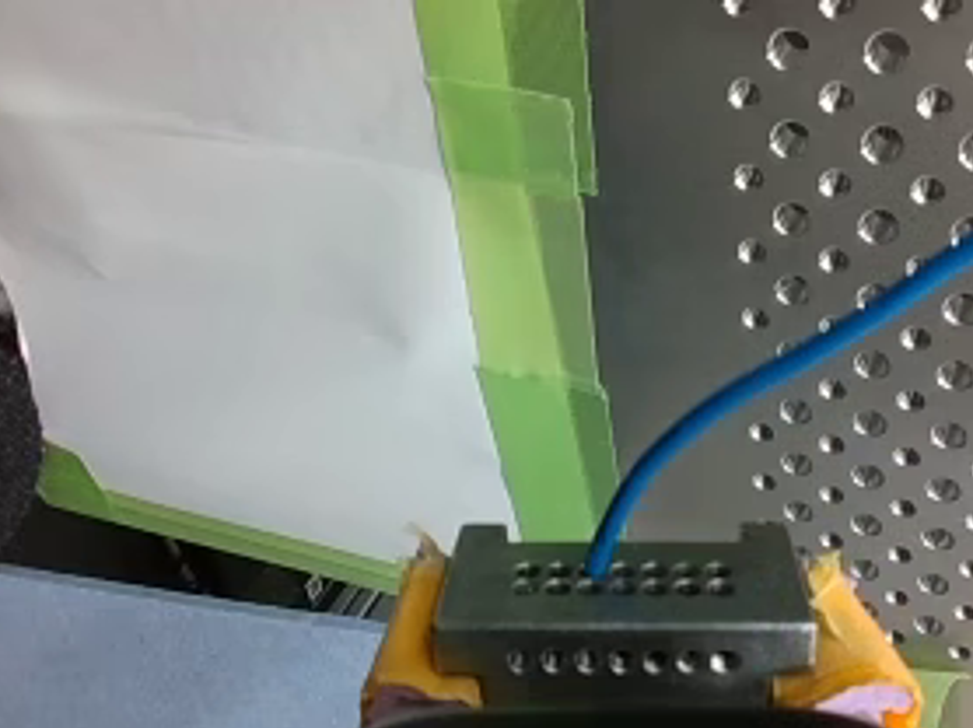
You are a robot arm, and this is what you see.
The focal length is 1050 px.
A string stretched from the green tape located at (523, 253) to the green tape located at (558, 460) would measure 3 in.
